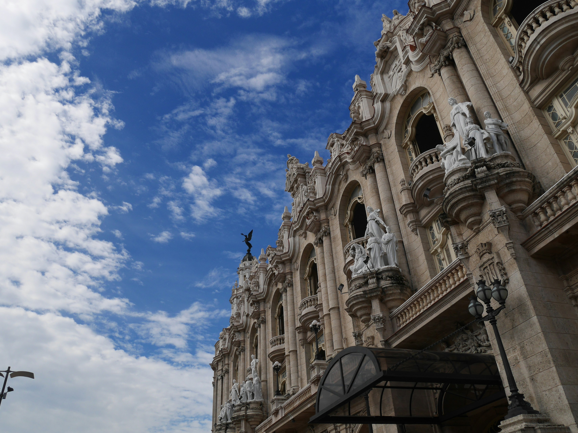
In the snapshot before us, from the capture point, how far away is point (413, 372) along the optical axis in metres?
12.4

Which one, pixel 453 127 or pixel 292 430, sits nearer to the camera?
pixel 453 127

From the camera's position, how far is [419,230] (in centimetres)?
1973

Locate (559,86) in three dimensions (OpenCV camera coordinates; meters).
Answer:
(8.41, -4.05, 14.42)

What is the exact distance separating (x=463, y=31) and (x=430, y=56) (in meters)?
1.69

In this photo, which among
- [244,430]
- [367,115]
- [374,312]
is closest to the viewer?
[374,312]

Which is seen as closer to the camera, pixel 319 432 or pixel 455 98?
pixel 455 98

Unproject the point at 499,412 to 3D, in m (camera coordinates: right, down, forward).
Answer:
(6.92, 6.45, 15.25)

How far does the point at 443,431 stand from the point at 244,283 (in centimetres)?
3806

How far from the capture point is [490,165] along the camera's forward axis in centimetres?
1340

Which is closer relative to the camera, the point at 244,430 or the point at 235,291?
the point at 244,430

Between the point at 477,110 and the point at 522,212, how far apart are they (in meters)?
5.31

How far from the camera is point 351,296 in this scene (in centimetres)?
1928

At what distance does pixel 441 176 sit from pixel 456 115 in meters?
2.85

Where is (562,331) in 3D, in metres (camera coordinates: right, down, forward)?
(6.57, 2.76, 11.13)

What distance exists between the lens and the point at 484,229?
42.9 ft

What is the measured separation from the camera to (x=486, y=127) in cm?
1486

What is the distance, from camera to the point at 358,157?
2483 centimetres

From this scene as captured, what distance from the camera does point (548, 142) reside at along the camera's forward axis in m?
14.0

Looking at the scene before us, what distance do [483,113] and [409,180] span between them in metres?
5.42

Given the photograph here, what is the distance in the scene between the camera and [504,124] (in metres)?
15.0

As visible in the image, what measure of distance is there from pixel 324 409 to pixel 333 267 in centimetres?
1271

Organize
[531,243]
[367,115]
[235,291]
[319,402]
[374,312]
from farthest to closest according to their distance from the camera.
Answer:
[235,291] > [367,115] > [374,312] > [319,402] > [531,243]
